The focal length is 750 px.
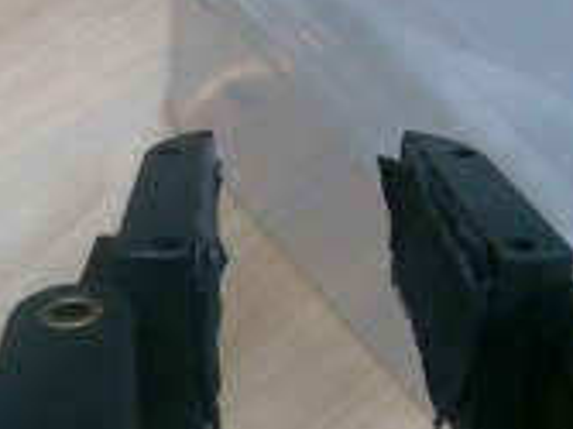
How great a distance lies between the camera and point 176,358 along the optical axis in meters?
0.084

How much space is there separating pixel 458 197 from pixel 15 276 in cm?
18.4

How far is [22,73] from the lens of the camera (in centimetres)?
26.5

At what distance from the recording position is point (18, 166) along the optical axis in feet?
0.829

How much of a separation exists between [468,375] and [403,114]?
8.9 cm

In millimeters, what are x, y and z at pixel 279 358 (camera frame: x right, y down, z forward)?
(-3, 47, 246)

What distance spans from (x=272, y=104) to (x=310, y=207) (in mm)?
38

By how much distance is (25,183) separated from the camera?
0.251 meters

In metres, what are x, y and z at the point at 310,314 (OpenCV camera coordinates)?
(0.008, 0.034, 0.254)

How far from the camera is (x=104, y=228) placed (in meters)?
0.250

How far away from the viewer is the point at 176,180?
0.328 ft

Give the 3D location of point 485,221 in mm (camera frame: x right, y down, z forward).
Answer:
(23, 1, 87)

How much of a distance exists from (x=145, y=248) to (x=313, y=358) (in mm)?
173

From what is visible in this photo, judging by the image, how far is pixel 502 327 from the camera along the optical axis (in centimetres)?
8.3

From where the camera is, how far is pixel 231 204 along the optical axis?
26.3 cm

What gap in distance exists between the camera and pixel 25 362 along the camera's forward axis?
67 millimetres

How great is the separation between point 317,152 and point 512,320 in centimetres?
13.5

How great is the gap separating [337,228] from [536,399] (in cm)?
14.7
